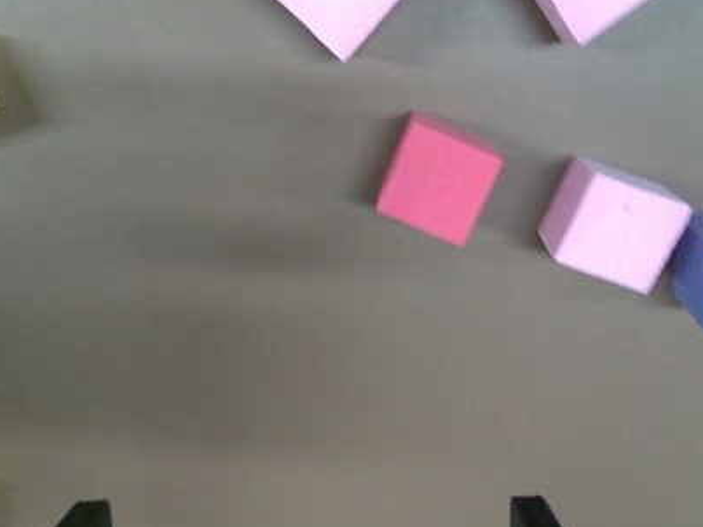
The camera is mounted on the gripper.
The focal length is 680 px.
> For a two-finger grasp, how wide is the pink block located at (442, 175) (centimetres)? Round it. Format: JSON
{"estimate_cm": 6}
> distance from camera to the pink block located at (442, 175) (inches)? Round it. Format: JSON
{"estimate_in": 16}
